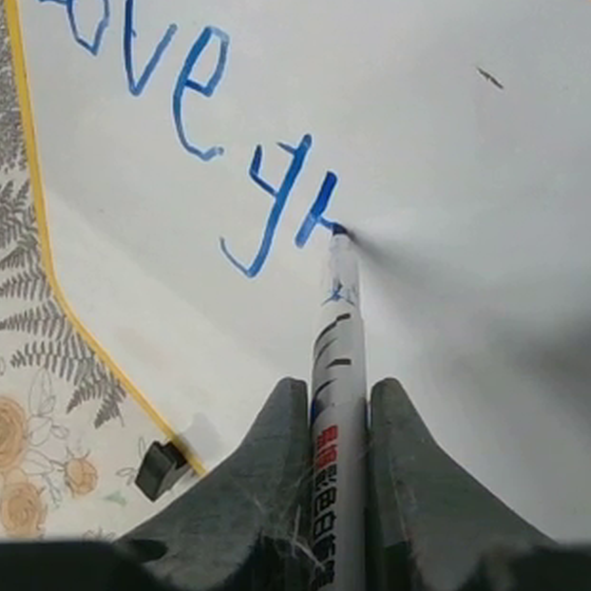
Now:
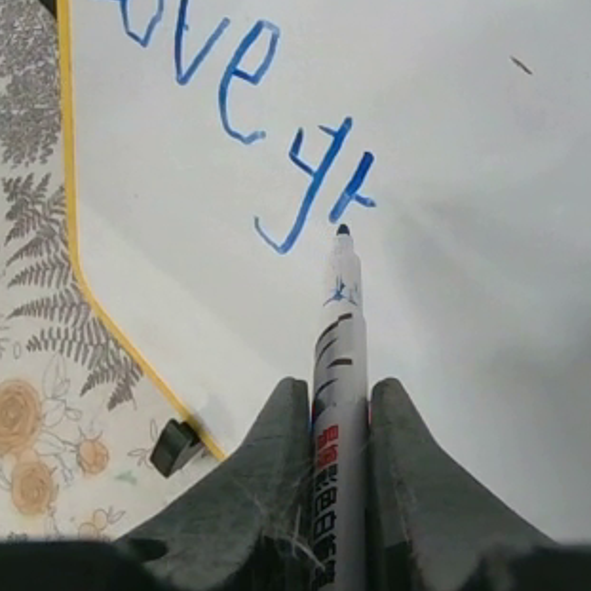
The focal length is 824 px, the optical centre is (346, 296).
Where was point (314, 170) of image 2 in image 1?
[276, 190]
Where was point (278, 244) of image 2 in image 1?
[246, 267]
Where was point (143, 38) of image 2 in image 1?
[92, 45]
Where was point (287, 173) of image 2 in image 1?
[249, 193]
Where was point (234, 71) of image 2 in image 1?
[186, 81]
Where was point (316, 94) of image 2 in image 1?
[272, 107]
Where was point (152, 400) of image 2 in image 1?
[138, 418]
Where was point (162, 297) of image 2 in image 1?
[138, 315]
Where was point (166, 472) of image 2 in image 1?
[152, 495]
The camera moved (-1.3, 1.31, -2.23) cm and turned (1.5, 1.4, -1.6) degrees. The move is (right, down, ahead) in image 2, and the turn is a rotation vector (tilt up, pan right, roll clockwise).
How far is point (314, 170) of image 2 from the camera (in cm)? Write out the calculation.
Match in image 1: (276, 190)
Lens distortion: small
Without the rotation = (276, 190) rotated by (-1.5, -1.4, 1.6) degrees = (259, 209)
Shift in x = 259 - 314 = -55 px
Pixels from centre = 259 - 346 = -87 px
Depth = (focal length · move right - pixels from centre · move ahead) / shift = (824 · (-1.3) - (-87) · (-2.23)) / (-55) = (-1071.2 - 194.01) / (-55) = -1265.21 / (-55) = 23.0 cm
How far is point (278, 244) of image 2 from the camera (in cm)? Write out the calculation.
Match in image 1: (246, 267)
Lens distortion: small
Without the rotation = (246, 267) rotated by (-1.5, -1.4, 1.6) degrees = (226, 285)
Shift in x = 226 - 278 = -52 px
Pixels from centre = 226 - 346 = -120 px
Depth = (focal length · move right - pixels from centre · move ahead) / shift = (824 · (-1.3) - (-120) · (-2.23)) / (-52) = (-1071.2 - 267.6) / (-52) = -1338.8 / (-52) = 25.7 cm
